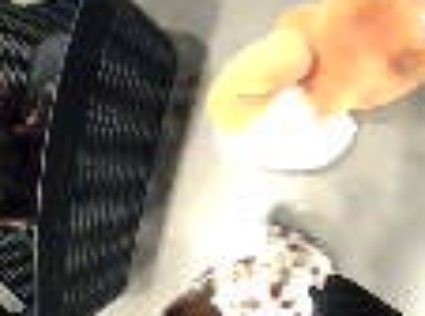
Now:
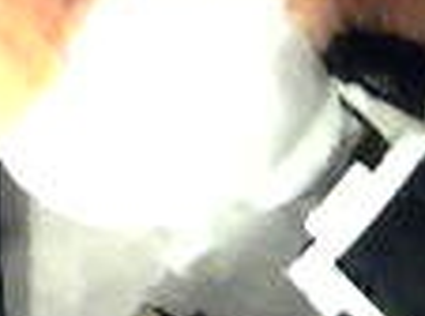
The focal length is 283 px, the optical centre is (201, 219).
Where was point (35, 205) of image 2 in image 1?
[179, 181]
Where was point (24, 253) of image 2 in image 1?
[164, 214]
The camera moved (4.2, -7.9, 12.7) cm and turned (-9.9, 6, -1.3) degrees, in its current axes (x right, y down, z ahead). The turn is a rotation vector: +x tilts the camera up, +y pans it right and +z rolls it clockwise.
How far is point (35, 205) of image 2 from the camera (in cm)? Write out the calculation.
In image 1: (179, 181)
Lens distortion: too large to triangulate
Depth ≈ 14.4 cm
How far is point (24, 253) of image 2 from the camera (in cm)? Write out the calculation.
In image 1: (164, 214)
Lens distortion: too large to triangulate
Depth ≈ 16.1 cm
